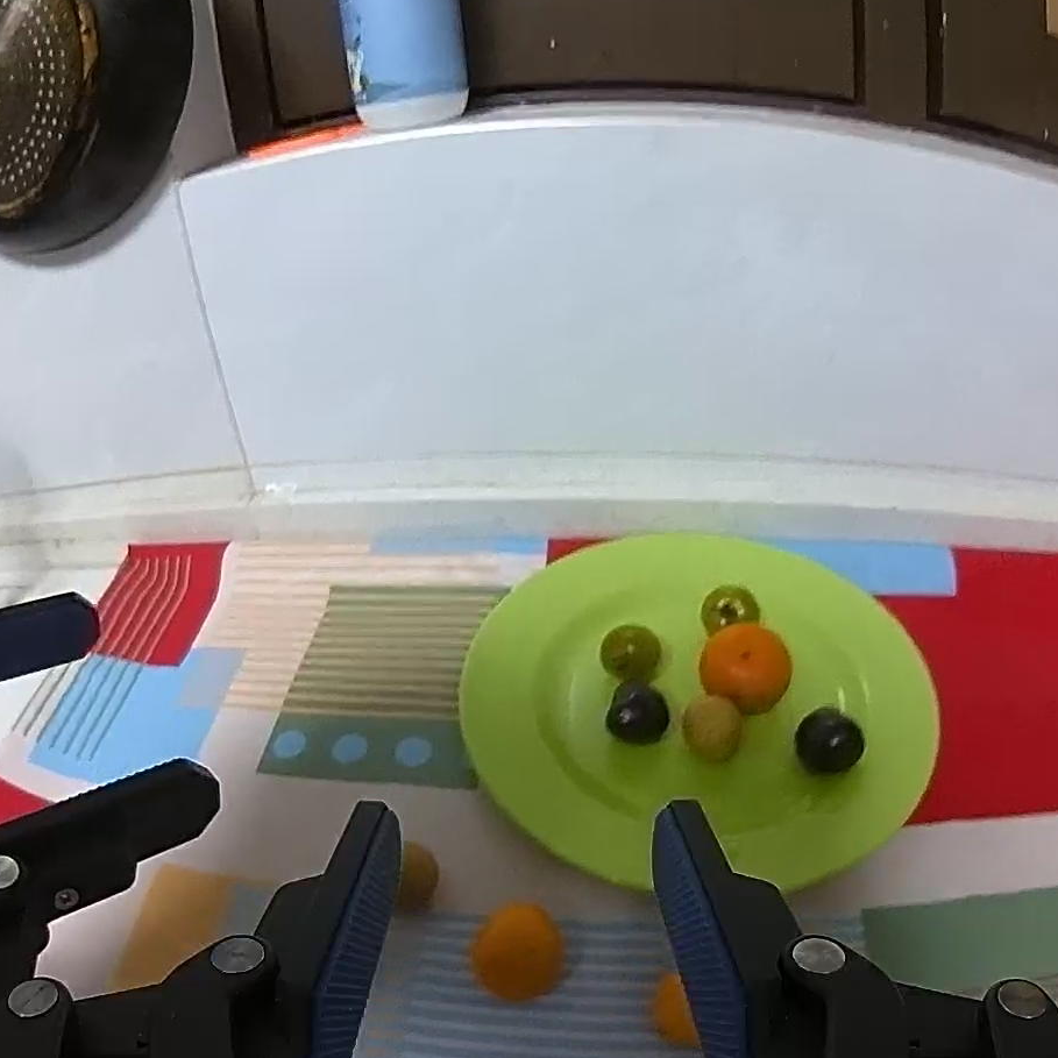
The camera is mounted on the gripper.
**Question:** Scrolling through this picture from its lower end, which of the smaller orange at (x=667, y=1020) or the orange fruit at (x=745, y=662) do you come across first?
a) the smaller orange
b) the orange fruit
**Answer:** a)

**Question:** A robot reported the orange fruit at (x=745, y=662) as the more distant object compared with the smaller orange at (x=667, y=1020). Was that report accurate?
a) yes
b) no
**Answer:** a)

**Question:** Sorting objects by depth in ascending order, with depth measured from the camera, which comes last, the smaller orange at (x=667, y=1020) or the orange fruit at (x=745, y=662)?
a) the smaller orange
b) the orange fruit
**Answer:** b)

